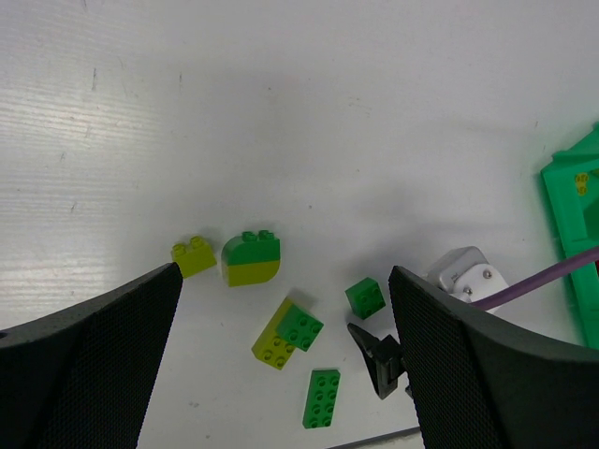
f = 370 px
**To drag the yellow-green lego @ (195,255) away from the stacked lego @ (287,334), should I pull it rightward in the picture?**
no

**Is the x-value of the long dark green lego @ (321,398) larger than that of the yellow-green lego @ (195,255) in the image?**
yes

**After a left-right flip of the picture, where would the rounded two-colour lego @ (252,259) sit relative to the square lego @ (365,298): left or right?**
right

